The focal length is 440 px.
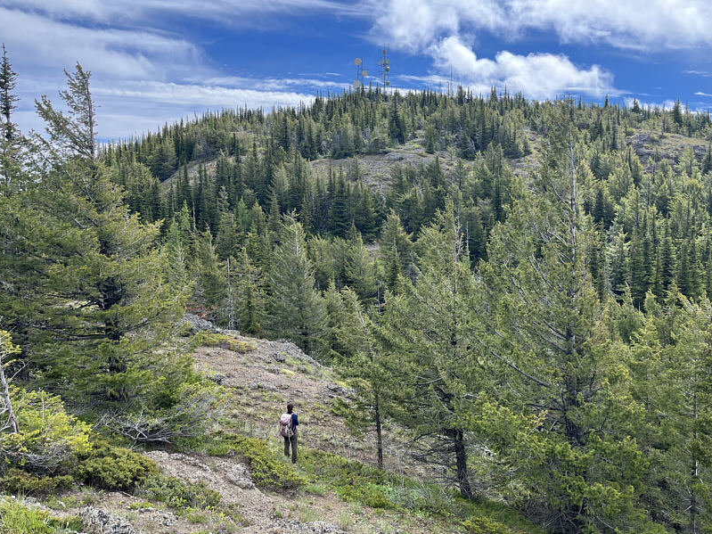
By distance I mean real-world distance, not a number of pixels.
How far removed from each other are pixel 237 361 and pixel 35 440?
65.2 ft

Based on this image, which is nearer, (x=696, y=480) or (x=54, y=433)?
(x=54, y=433)

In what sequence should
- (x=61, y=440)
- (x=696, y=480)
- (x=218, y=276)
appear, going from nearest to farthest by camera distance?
(x=61, y=440), (x=696, y=480), (x=218, y=276)

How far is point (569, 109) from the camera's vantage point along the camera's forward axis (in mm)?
14169

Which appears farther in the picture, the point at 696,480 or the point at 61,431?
the point at 696,480

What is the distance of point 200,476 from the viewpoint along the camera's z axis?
1071 cm

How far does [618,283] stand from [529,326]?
68.3 meters

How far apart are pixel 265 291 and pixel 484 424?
46.3 m

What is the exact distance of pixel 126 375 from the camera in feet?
40.5

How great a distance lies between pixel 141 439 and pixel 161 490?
3864 millimetres

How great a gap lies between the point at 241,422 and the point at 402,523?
8958 mm

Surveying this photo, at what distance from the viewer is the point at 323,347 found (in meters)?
43.7

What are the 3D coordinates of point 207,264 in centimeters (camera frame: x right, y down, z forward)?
(-1768, -30, 5245)

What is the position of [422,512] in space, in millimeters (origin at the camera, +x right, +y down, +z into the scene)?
(1867, 6830, 12170)

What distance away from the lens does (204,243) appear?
2258 inches

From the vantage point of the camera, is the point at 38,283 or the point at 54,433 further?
the point at 38,283

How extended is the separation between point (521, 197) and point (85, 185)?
1418cm

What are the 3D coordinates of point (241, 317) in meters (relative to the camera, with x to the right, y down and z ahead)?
(-11.42, 5.11, 44.18)

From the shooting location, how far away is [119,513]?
785cm

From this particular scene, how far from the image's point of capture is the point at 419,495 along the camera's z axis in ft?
43.7

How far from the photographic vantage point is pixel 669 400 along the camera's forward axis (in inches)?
588

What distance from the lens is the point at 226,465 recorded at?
12.1 meters

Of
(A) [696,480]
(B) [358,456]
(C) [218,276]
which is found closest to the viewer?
(A) [696,480]
